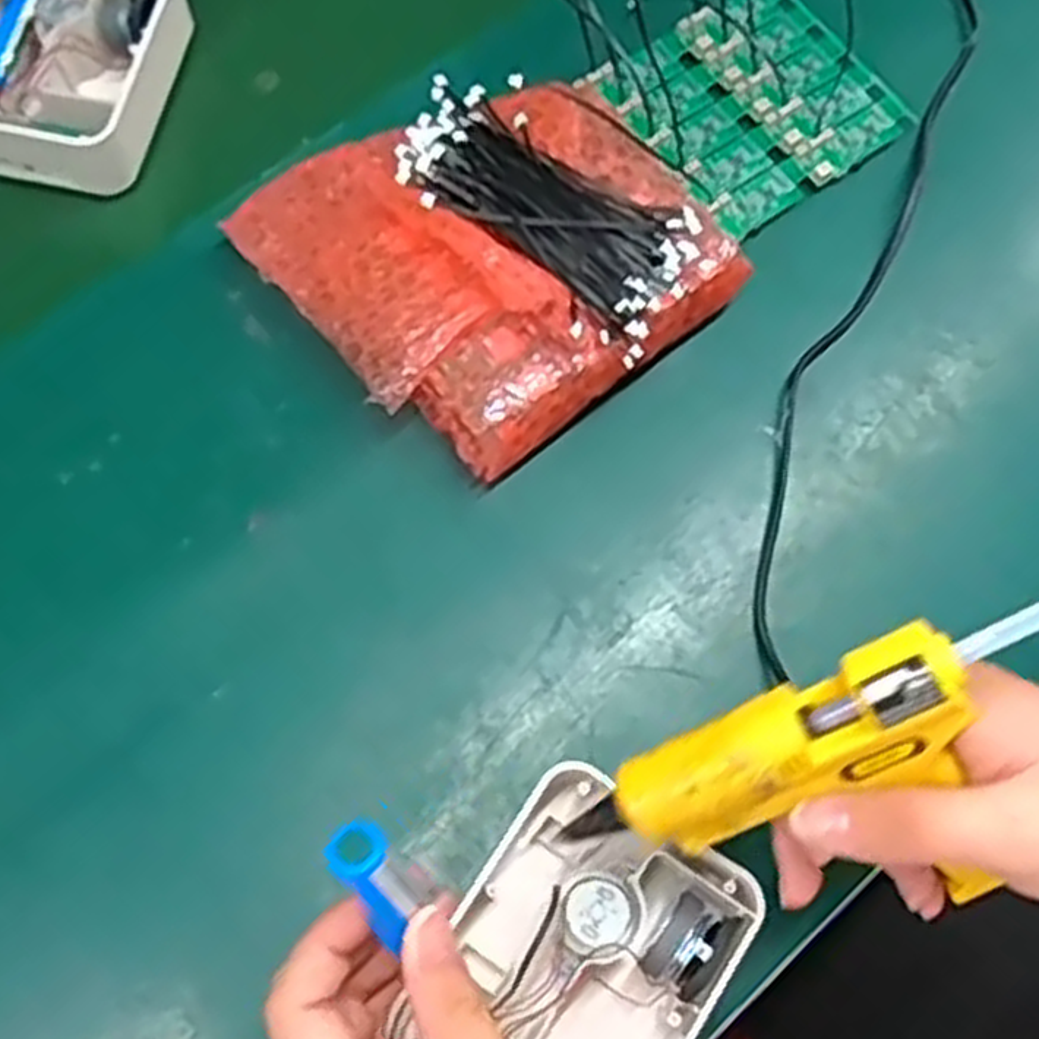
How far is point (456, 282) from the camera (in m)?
0.488
